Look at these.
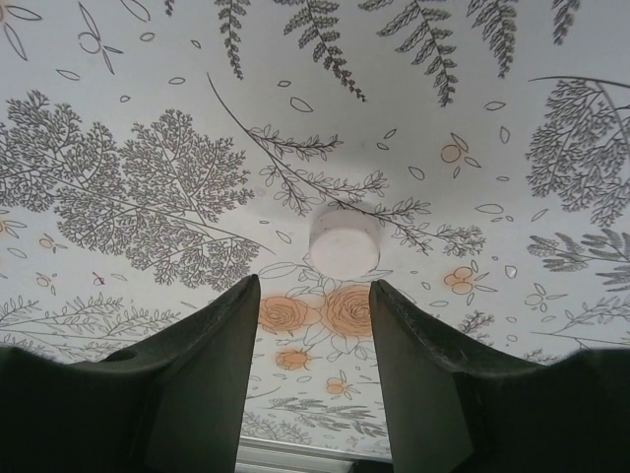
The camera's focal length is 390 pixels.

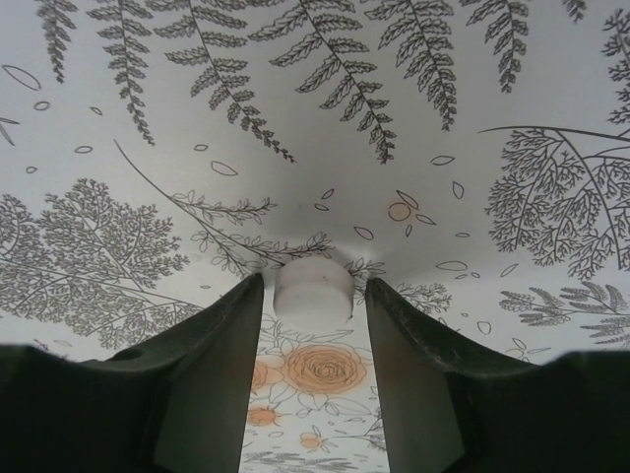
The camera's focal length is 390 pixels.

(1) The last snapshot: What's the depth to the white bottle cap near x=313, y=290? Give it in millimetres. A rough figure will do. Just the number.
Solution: 138
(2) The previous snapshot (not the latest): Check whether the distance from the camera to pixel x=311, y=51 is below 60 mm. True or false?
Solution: False
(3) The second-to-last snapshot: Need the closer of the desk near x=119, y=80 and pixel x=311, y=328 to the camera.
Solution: desk near x=119, y=80
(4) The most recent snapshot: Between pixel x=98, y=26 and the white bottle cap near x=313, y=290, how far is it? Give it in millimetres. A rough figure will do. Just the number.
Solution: 100
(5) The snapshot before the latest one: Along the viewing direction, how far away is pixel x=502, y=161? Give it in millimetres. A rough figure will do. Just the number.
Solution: 147
